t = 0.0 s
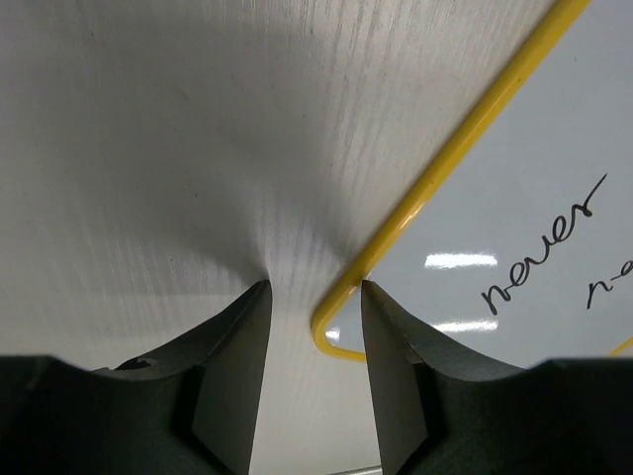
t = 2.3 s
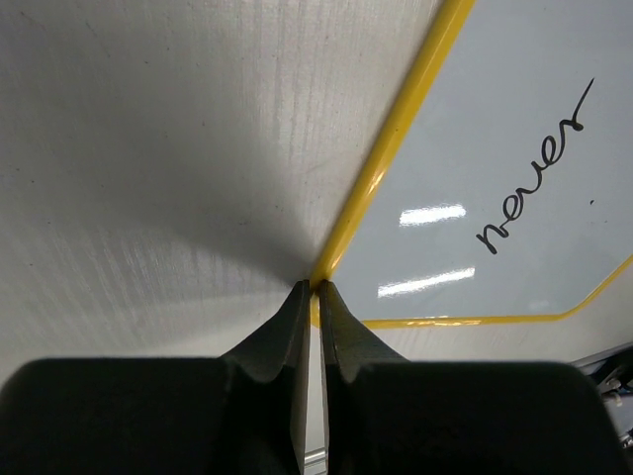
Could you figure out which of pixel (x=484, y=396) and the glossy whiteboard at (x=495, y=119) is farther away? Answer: the glossy whiteboard at (x=495, y=119)
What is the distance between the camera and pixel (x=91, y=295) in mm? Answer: approx. 129 mm
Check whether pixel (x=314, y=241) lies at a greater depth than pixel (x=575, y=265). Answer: no
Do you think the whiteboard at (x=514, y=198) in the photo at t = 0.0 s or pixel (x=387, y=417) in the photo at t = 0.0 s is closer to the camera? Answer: pixel (x=387, y=417) in the photo at t = 0.0 s
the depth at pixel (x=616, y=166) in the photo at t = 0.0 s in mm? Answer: approx. 146 mm
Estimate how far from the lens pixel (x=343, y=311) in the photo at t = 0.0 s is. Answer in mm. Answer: approx. 168 mm
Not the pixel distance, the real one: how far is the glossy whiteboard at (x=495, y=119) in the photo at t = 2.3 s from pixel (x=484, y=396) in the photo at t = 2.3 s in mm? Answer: approx. 112 mm
